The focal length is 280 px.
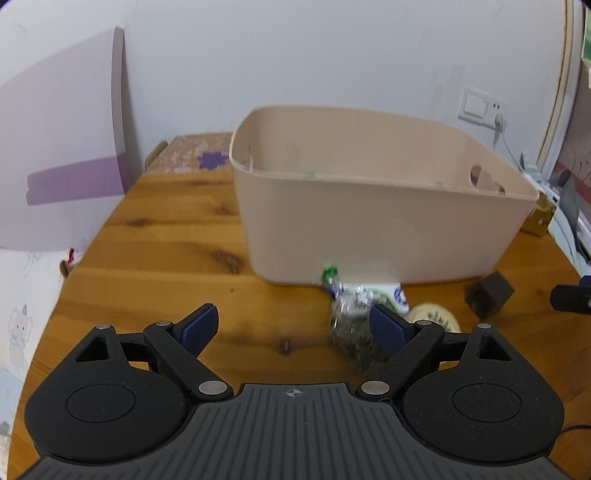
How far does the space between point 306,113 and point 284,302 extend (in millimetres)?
231

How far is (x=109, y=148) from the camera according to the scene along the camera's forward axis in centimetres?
46.5

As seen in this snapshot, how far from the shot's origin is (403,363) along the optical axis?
7.1 centimetres

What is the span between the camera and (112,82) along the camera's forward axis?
0.40m

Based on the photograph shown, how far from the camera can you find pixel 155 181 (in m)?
0.41

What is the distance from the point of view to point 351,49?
463 mm

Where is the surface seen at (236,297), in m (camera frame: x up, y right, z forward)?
(-0.050, -0.053, 0.242)

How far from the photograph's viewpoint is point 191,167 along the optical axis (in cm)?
43.9

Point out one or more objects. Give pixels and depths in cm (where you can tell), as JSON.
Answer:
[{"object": "lilac board", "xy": [62, 148]}, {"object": "beige plastic bin", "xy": [369, 207], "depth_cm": 17.7}, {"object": "white packet", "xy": [388, 292], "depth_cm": 23.3}, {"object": "small black box", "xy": [488, 295], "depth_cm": 21.0}, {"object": "round tin", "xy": [436, 314], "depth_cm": 20.7}]

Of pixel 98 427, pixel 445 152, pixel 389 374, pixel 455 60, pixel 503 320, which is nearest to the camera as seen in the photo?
pixel 98 427

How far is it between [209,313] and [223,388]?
0.235 ft

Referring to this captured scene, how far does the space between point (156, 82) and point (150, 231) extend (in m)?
0.40

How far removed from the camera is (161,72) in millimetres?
464

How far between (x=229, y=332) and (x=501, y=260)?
34.0 centimetres

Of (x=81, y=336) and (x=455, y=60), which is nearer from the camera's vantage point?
(x=81, y=336)

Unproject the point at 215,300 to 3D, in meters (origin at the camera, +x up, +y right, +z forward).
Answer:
(-0.053, -0.071, 0.237)

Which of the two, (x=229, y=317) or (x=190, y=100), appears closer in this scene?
(x=229, y=317)

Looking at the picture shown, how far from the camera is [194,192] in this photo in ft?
1.24
